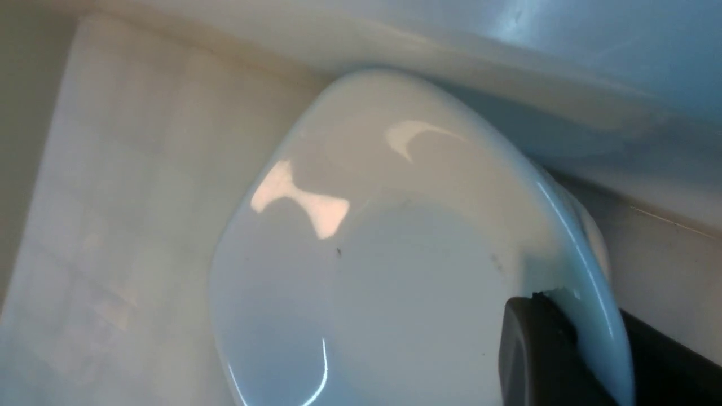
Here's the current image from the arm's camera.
Does the spot at (309,268) sit beyond the 7.6 cm mark from the camera? Return JSON.
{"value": true}
Is the spot at (170,352) in front of the spot at (289,218), as seen from the camera? Return JSON.
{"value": false}
What depth does the camera see the spot at (121,224) at (cm)? Return JSON.
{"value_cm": 31.3}
Give me the range from the camera to the spot at (237,293). [cm] Return JSON.
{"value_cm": 17.5}
How far does the spot at (237,293) sit from the spot at (170,352) (cm)? Return JSON.
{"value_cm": 15.1}
Of the spot at (127,96) and the spot at (678,291), which one is farther from the camera? Return JSON.
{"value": "spot at (127,96)"}
Distance, the spot at (121,224) to the spot at (289,218) (cm)? Return JSON.
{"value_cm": 18.5}
Could you tell me how far apart the spot at (309,268) and the spot at (678,291) really are (cm)? Return JSON.
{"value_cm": 14.2}
